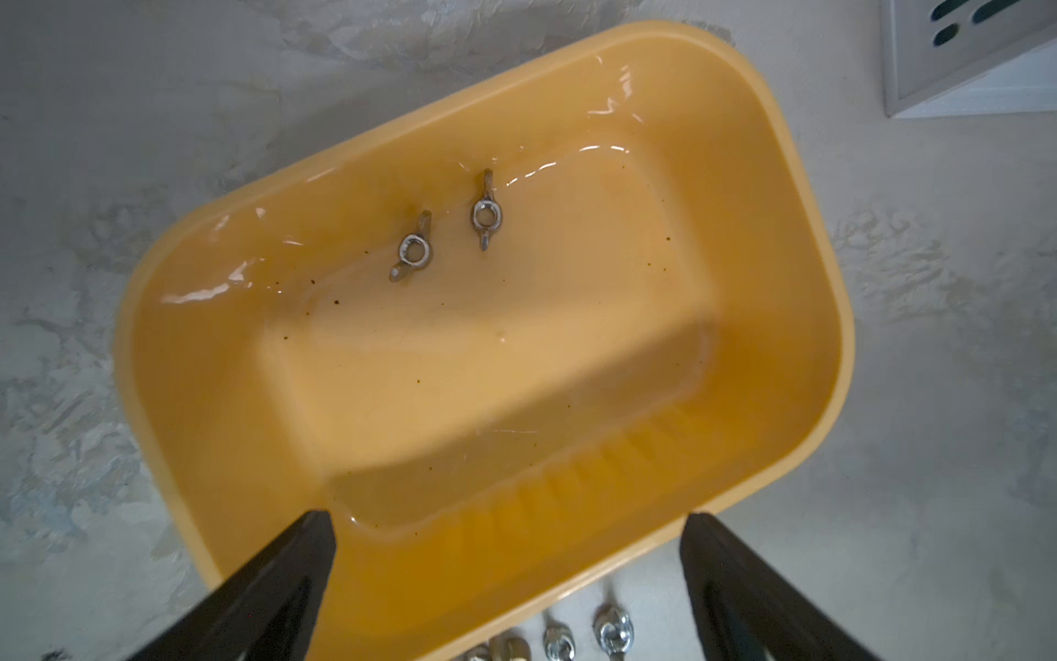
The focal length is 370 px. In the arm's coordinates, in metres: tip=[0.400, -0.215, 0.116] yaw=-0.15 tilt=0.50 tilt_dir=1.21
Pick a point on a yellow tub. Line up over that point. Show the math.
Yellow tub: at (508, 409)
Going straight down, the gripper lands at: (493, 433)
Error right in the image ≈ 0.007 m
Error up in the image ≈ 0.011 m
Image right, in the arm's axes = (cos(yaw), sin(yaw)) = (cos(-0.15), sin(-0.15)) = (0.989, -0.149)
Image up, in the arm's axes = (-sin(yaw), cos(yaw)) = (0.149, 0.989)
Move = error right × image right + error up × image up = 0.007 × (0.989, -0.149) + 0.011 × (0.149, 0.989) = (0.009, 0.010) m
Goal = tip + move = (0.400, -0.215) + (0.009, 0.010) = (0.409, -0.205) m
Length of the move = √(0.009² + 0.010²) = 0.013 m
Lined up to begin with (within 0.02 m)? 0.013 < 0.02, so yes
